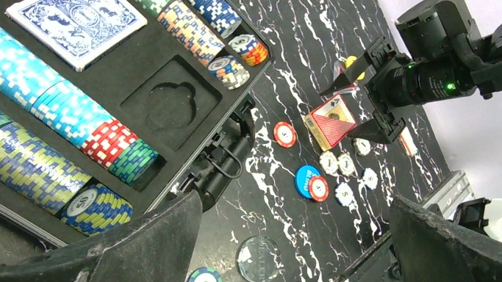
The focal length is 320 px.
Q: In which direction and by how much should the end effector translate sideways to align with the blue card deck, in cm? Round it. Answer in JSON. Count right as positive.
A: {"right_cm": -19}
Q: Is the fingertip distance to the small red chip @ x=284, y=133 shorter than 80 cm? Answer in JSON.
A: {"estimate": true}
Q: How far is the blue disc @ x=308, y=172 from where the fingertips are, in cm? Round it. Answer in JSON.
A: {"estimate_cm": 33}
Q: Distance the end effector must still advance to draw even with the blue card deck, in cm? Round it. Answer in JSON.
A: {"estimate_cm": 20}
